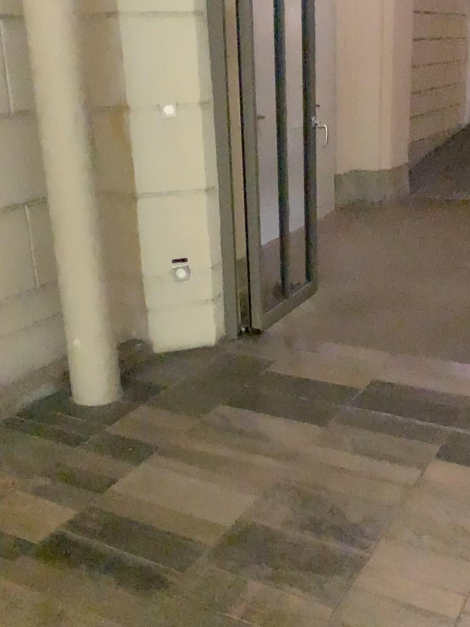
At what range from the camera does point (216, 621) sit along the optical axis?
2052 mm

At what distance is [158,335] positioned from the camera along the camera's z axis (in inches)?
153

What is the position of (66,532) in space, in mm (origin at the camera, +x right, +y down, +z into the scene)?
(-545, 706, 2481)

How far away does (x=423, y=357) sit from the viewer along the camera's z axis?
3683 mm

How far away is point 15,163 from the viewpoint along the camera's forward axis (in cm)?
344

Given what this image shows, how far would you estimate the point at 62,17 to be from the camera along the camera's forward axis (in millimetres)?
2960

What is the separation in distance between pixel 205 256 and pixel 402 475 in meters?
1.66

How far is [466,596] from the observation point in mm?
2089

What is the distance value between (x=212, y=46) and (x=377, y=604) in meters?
2.60

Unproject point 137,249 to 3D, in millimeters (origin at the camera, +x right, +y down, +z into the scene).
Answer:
(-479, -313, 3767)

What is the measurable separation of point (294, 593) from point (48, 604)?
0.69 m

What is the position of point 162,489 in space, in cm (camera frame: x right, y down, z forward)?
(-25, 62, 269)

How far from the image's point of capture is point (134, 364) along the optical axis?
12.5 feet

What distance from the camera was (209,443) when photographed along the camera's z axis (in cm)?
300

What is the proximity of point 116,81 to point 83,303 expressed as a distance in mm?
1069

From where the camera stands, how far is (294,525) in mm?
2454

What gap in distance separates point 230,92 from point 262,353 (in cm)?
131
